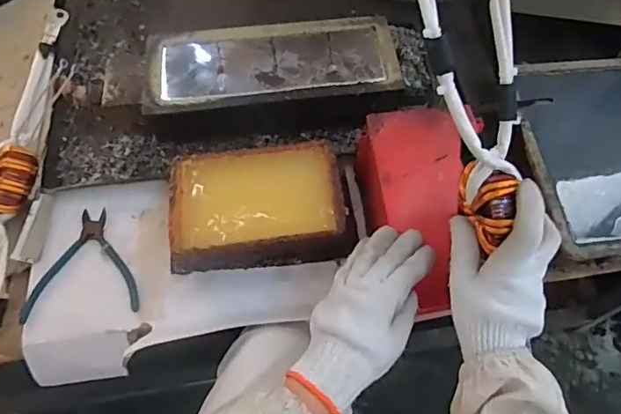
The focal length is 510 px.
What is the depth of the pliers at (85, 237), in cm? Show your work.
Edges: (22, 308), (139, 308)
Physical size across the line of sight ≈ 14.1 cm
Apparent size = 139 - 22 = 117 px
Depth = focal length × physical size / apparent size = 510 × 14.1 / 117 = 61.5 cm
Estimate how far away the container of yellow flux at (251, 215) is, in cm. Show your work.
Edges: (168, 220), (348, 199)
Physical size across the line of sight ≈ 22.5 cm
Apparent size = √((348 - 168)² + (220 - 199)²) = 181 px
Depth = focal length × physical size / apparent size = 510 × 22.5 / 181 = 63.4 cm
